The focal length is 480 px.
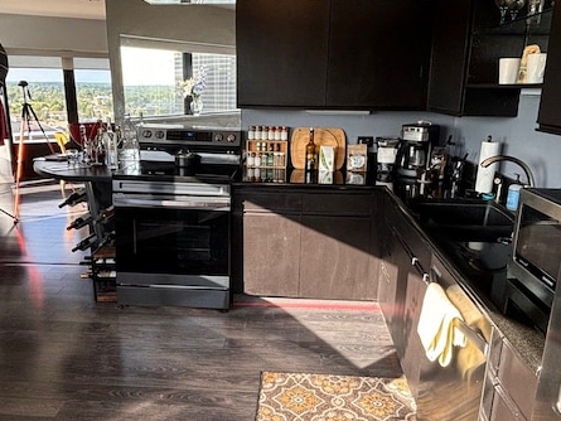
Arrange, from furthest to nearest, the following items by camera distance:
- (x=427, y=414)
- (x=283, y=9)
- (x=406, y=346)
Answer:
(x=283, y=9), (x=406, y=346), (x=427, y=414)

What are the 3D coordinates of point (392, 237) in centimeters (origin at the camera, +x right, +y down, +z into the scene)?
(64, 15, 273)

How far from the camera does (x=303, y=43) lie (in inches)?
121

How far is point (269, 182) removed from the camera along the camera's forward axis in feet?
10.1

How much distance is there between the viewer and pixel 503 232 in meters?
2.24

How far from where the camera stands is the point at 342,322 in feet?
10.2

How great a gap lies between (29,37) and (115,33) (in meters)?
3.85

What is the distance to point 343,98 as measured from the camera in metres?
3.16

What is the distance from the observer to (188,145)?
11.6ft

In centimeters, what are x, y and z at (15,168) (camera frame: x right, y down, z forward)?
(-390, -62, 690)

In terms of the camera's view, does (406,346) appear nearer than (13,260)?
Yes

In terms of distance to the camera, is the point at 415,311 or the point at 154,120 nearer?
the point at 415,311

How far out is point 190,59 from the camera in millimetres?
3384

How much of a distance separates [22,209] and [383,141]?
4542 mm

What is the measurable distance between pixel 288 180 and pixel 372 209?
0.58 meters

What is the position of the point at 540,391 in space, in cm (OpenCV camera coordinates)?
(49, 34, 91)

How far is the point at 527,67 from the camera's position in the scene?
2038 mm

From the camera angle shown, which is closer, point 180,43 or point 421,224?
point 421,224

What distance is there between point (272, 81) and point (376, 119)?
872 millimetres

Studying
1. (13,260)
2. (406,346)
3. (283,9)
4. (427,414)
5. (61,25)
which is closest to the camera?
(427,414)

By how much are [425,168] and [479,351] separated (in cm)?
194

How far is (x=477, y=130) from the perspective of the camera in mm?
3040

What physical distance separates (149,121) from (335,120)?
1.38m
